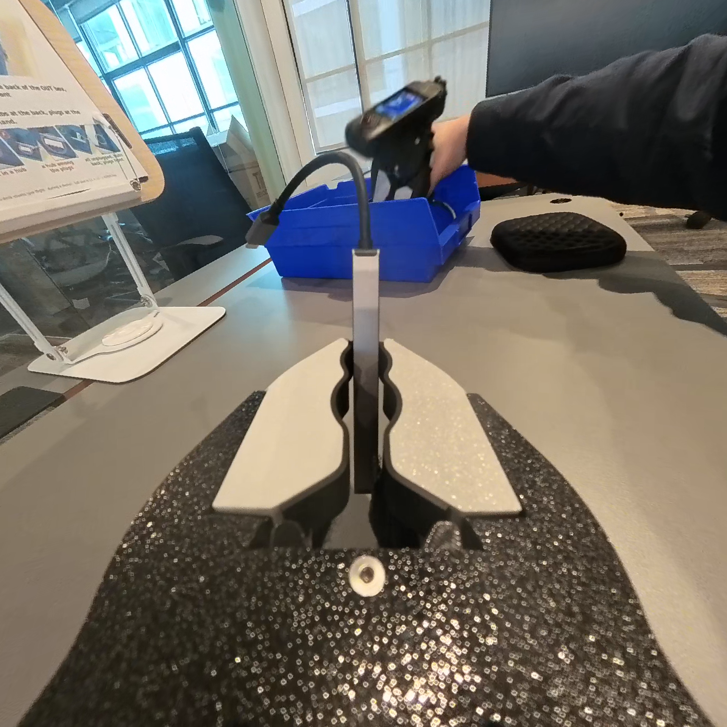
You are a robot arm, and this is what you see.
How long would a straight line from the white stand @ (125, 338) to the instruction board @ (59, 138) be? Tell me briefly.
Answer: Somewhere around 227 millimetres.
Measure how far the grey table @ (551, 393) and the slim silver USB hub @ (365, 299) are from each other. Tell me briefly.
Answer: About 170 millimetres, straight-line.
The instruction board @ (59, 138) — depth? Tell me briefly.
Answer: Depth: 337 millimetres.
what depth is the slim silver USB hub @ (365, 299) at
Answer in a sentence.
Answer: The depth is 117 millimetres.
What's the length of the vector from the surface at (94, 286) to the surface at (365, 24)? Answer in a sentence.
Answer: It comes to 3731 millimetres.
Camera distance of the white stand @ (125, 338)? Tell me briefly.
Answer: 401 millimetres or so.
